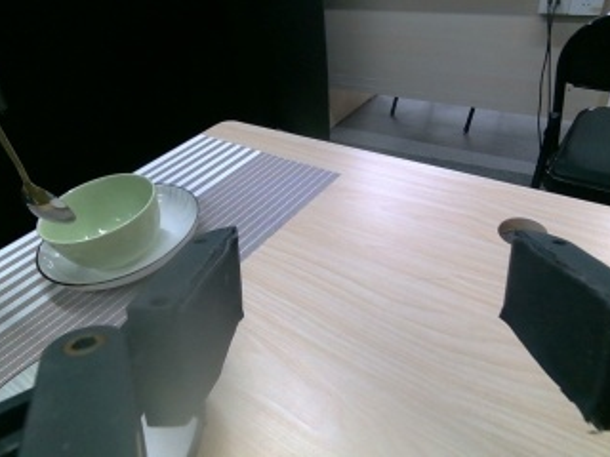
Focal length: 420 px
the white plate camera range: 43cm
the striped placemat range from camera: 44cm
the spoon @ (50, 208) observed depth: 42cm
the bowl breadth: 12cm
